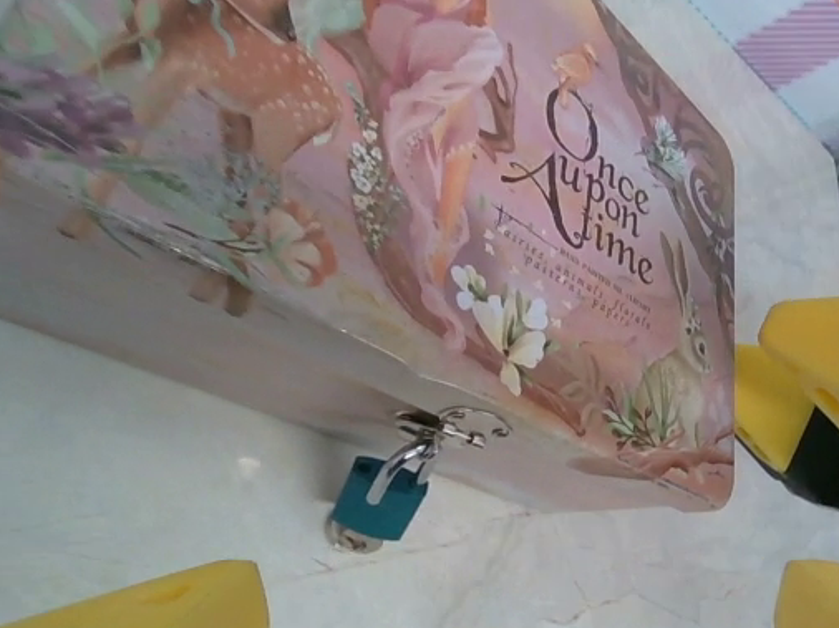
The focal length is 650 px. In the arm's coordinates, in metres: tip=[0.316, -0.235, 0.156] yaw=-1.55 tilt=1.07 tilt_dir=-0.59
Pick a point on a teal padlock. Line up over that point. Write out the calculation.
Teal padlock: pixel (382, 502)
Where the gripper would land: (327, 595)
Error right in the picture ≈ 0.049 m
Error up in the picture ≈ 0.027 m
Picture right, in the arm's axes = (cos(yaw), sin(yaw)) = (cos(-1.55), sin(-1.55)) = (0.021, -1.000)
Picture up, in the arm's axes = (-sin(yaw), cos(yaw)) = (1.000, 0.021)
Move = error right · picture right + error up · picture up = 0.049 · (0.021, -1.000) + 0.027 · (1.000, 0.021) = (0.028, -0.048) m
Goal = tip + move = (0.316, -0.235) + (0.028, -0.048) = (0.344, -0.283) m
Distance to move = √(0.028² + (-0.048)²) = 0.056 m
Lined up before the move (within 0.02 m)? 0.056 ≥ 0.02, so no
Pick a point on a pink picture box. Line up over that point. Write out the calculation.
Pink picture box: pixel (408, 166)
Where the gripper would land: (327, 595)
Error right in the picture ≈ 0.009 m
Error up in the picture ≈ 0.102 m
Picture right, in the arm's axes = (cos(yaw), sin(yaw)) = (cos(-1.55), sin(-1.55)) = (0.021, -1.000)
Picture up, in the arm's axes = (-sin(yaw), cos(yaw)) = (1.000, 0.021)
Move = error right · picture right + error up · picture up = 0.009 · (0.021, -1.000) + 0.102 · (1.000, 0.021) = (0.102, -0.007) m
Goal = tip + move = (0.316, -0.235) + (0.102, -0.007) = (0.418, -0.242) m
Distance to move = √(0.102² + (-0.007)²) = 0.102 m
Lined up before the move (within 0.02 m)? 0.102 ≥ 0.02, so no
